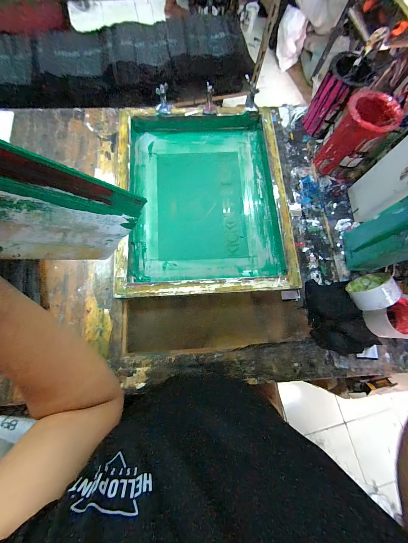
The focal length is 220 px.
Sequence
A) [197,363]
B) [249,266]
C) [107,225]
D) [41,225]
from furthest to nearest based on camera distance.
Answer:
[249,266] > [197,363] > [107,225] > [41,225]

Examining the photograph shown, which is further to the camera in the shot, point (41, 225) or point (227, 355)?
point (227, 355)

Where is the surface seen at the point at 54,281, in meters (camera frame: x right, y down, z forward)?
(-0.340, 0.022, 0.491)

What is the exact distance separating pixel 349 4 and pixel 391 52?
1.163 ft

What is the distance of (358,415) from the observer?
3.536 ft

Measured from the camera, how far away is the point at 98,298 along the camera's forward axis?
18.95 inches

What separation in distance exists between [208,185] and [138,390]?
511mm

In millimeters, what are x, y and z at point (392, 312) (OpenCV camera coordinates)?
(376, 81, 430)

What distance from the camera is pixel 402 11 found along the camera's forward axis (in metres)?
1.009

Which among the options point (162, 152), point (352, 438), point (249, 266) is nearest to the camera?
point (249, 266)

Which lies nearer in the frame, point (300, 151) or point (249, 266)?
point (249, 266)

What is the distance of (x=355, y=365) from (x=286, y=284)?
0.224 m

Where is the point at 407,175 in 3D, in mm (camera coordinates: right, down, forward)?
(378, -180, 401)

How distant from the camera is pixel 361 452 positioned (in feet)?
3.527

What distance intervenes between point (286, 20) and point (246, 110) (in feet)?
6.439

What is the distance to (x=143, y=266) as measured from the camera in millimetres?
500

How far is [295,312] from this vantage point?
487 mm

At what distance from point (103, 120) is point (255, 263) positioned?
0.592 meters

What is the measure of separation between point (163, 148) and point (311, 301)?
0.549 meters

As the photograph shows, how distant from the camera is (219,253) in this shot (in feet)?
1.706

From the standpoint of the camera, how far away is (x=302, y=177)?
1.913 feet

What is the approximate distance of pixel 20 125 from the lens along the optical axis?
596 mm

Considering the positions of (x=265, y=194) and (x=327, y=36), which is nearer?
(x=265, y=194)
